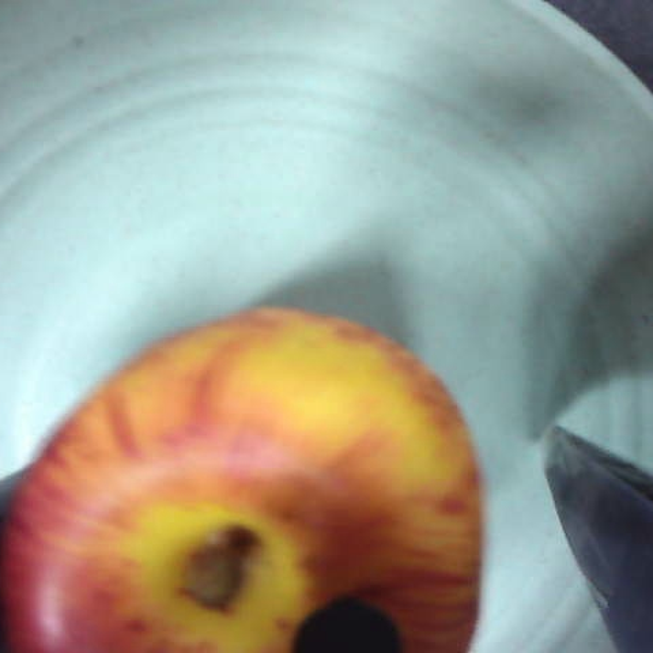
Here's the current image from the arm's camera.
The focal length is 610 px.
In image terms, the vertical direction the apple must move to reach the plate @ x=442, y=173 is up.
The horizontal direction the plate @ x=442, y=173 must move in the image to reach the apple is left.
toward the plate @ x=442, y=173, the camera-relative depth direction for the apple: farther
